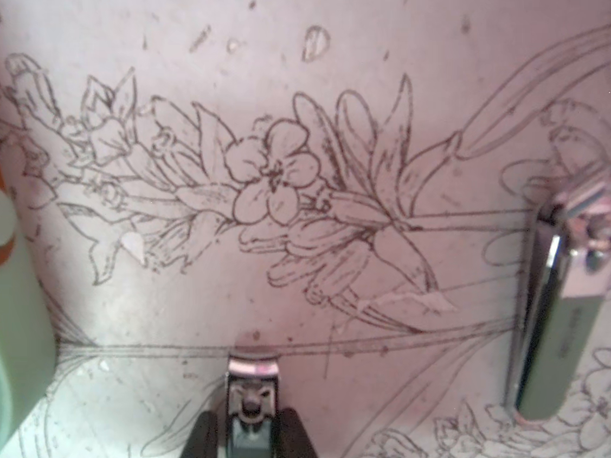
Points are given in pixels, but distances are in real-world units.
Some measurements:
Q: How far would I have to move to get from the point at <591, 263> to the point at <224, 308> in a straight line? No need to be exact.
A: That's roughly 0.08 m.
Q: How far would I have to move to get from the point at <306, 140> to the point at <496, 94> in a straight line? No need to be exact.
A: That's roughly 0.04 m.
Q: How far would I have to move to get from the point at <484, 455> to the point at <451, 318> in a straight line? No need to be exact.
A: That's roughly 0.04 m.
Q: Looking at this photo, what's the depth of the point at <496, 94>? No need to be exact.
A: Its depth is about 0.08 m.
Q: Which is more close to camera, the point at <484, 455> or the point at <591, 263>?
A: The nearer one is the point at <591, 263>.
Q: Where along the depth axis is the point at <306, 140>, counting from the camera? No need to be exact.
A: Roughly 0.08 m from the viewpoint.
